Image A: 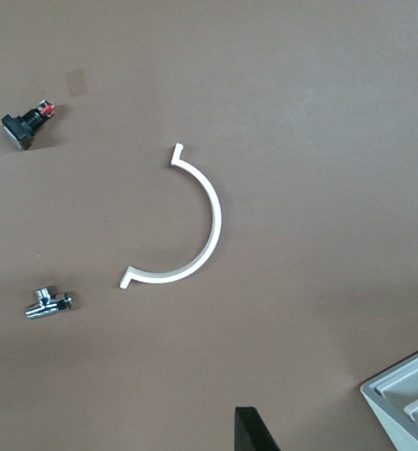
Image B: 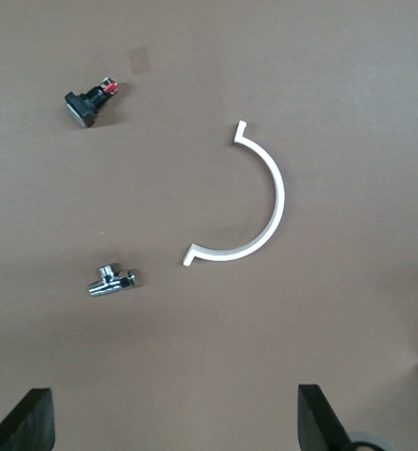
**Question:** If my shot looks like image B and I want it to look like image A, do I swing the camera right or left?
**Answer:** right

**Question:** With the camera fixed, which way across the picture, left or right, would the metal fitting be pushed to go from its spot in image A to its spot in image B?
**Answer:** right

